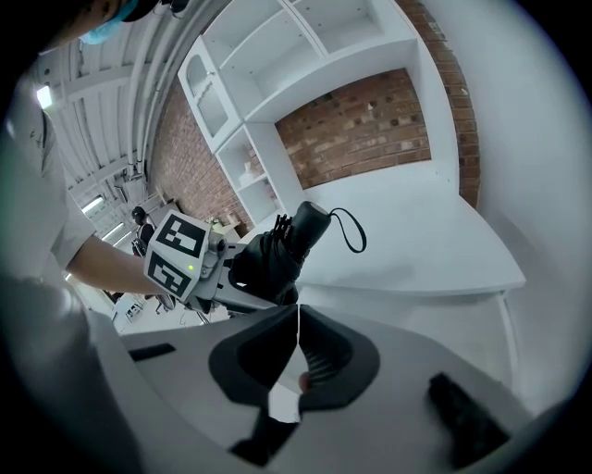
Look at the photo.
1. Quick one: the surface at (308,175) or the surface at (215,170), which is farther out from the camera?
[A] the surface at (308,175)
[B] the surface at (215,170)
[B] the surface at (215,170)
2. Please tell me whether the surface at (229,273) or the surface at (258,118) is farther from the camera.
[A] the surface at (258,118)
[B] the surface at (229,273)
[A] the surface at (258,118)
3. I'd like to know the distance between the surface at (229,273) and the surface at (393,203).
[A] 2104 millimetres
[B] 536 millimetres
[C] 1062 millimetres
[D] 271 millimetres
[B] 536 millimetres
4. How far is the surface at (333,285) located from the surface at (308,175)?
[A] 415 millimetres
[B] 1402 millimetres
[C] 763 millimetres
[C] 763 millimetres
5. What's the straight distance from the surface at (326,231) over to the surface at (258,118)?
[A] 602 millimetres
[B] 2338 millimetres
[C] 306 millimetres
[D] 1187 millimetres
[A] 602 millimetres
